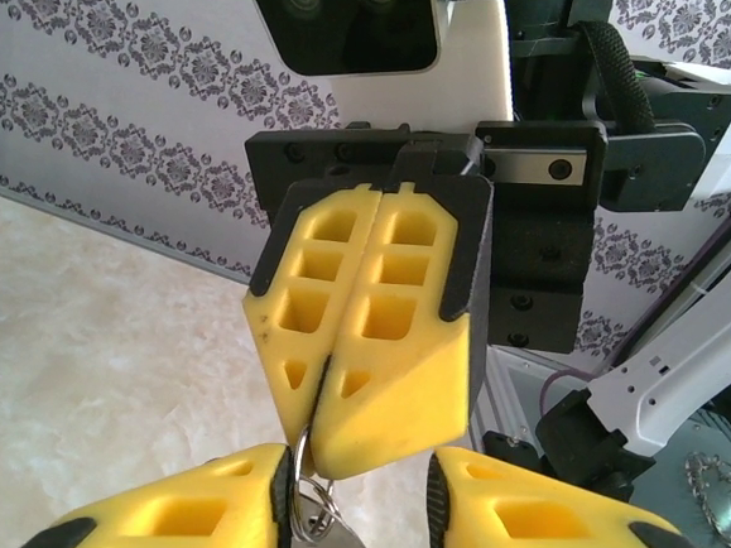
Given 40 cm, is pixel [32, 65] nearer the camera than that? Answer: No
